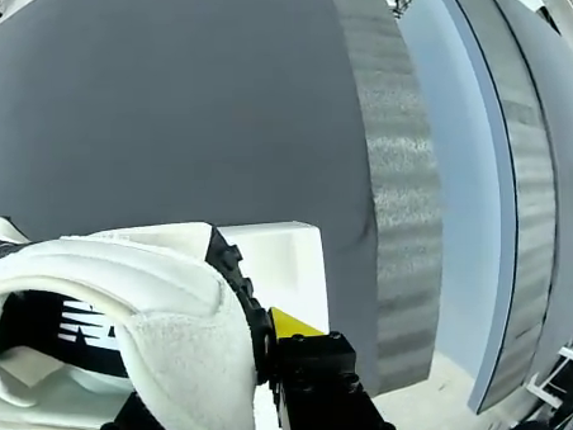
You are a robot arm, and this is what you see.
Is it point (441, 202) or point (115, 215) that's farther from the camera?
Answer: point (441, 202)
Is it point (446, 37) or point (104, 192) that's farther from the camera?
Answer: point (446, 37)
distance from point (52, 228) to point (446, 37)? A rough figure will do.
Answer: 84 cm
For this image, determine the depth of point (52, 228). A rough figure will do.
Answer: 32 cm
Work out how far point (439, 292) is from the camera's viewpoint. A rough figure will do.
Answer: 38 cm
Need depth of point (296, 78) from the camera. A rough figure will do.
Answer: 35 cm
